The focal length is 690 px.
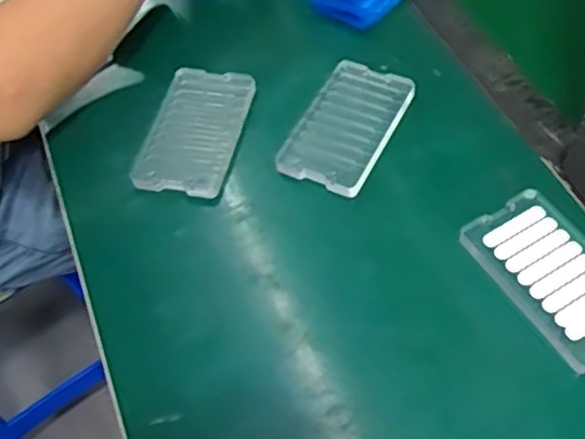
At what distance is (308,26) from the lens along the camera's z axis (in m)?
0.616

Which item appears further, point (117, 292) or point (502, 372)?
point (117, 292)

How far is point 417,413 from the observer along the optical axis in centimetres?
41.3

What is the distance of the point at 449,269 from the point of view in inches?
18.53

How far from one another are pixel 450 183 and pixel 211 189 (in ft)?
0.591

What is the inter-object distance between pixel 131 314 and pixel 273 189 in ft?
0.459

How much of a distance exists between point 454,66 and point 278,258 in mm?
237

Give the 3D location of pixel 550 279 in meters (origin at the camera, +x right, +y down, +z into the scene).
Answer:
(0.171, 0.039, 0.445)

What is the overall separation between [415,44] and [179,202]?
0.252 m

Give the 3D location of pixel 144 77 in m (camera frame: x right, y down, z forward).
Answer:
(-0.128, -0.124, 0.605)

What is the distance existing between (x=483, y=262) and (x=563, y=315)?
0.206 ft

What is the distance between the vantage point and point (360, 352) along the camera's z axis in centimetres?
44.3

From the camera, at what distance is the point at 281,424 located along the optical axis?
41.8cm

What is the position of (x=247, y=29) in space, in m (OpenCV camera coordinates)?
(-0.041, -0.178, 0.645)

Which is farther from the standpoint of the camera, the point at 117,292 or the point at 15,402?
the point at 15,402

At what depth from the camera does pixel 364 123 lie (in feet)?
1.750

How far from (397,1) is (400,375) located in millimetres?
364

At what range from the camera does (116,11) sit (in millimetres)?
552

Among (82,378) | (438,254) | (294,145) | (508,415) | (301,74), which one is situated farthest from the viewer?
(82,378)

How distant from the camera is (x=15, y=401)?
3.782ft

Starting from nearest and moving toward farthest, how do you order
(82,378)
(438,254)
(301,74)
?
1. (438,254)
2. (301,74)
3. (82,378)

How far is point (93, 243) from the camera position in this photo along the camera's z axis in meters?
0.521

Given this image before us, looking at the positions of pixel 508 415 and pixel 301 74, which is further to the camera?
pixel 301 74
